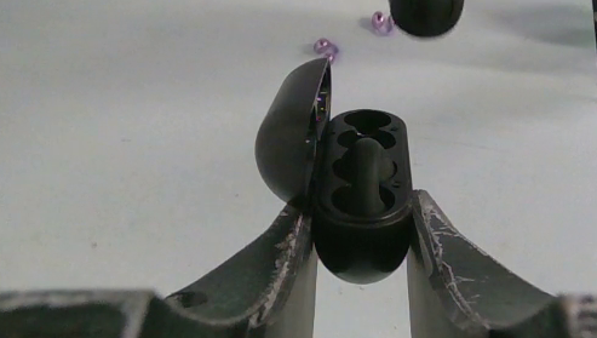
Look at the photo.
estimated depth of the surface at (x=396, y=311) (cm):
42.8
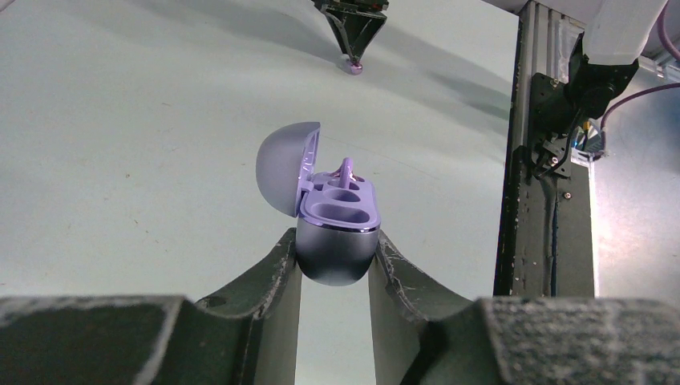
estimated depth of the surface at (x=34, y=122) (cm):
38.8
